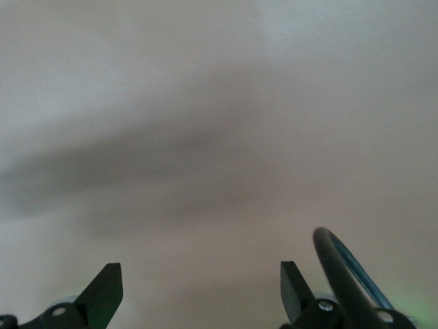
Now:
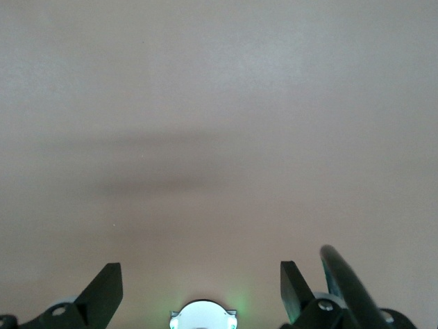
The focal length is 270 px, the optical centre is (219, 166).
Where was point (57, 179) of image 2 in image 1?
[180, 209]
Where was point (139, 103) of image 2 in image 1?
[262, 104]
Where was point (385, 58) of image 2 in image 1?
out of view
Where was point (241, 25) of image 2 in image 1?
out of view
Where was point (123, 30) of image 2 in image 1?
[227, 11]
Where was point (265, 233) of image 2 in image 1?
out of view
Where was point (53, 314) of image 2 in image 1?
on the gripper
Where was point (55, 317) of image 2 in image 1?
on the gripper
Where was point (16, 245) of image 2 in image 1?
[153, 275]
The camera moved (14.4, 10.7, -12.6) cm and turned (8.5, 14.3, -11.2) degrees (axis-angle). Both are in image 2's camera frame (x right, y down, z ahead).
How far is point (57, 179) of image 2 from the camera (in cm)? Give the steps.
Match in image 1: (180, 209)
Lens distortion: small
Corrected for the turn = (180, 209) rotated by (-8.5, -14.3, 11.2) degrees = (92, 240)
Shift in y = 240 - 179 = 61 px
Pixels from centre = 240 - 166 = 74 px
Depth = (focal length · move down - pixels from centre · move ahead) / shift = (270 · 10.7 - 74 · (-12.6)) / 61 = (2889 - (-932.4)) / 61 = 3821.4 / 61 = 62.6 cm
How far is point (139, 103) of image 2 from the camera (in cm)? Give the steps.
Match in image 1: (262, 104)
Lens distortion: small
Corrected for the turn = (262, 104) rotated by (-8.5, -14.3, 11.2) degrees = (201, 148)
Shift in x = 201 - 139 = 62 px
Pixels from centre = 201 - 219 = -18 px
Depth = (focal length · move right - pixels from centre · move ahead) / shift = (270 · 14.4 - (-18) · (-12.6)) / 62 = (3888 - 226.8) / 62 = 3661.2 / 62 = 59.1 cm
